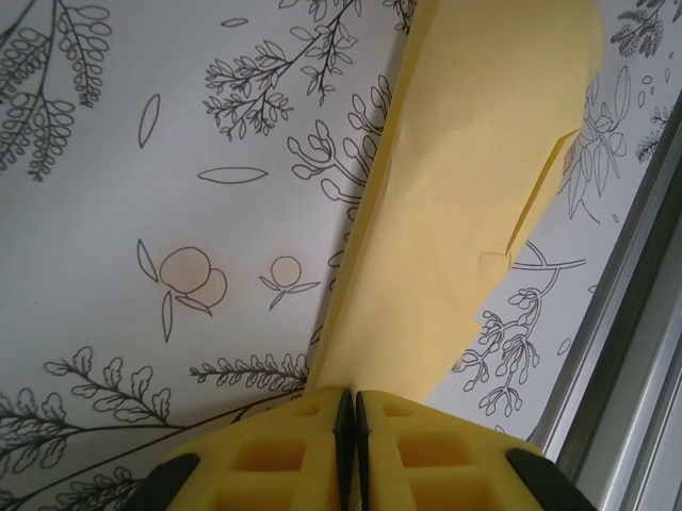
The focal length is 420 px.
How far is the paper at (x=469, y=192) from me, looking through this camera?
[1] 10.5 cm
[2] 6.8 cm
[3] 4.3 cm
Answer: [1]
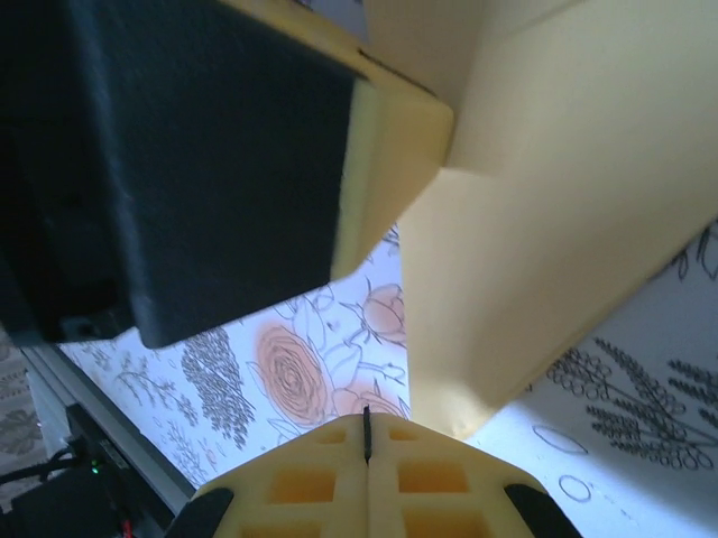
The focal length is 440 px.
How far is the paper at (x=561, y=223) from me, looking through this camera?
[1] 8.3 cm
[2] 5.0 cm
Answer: [1]
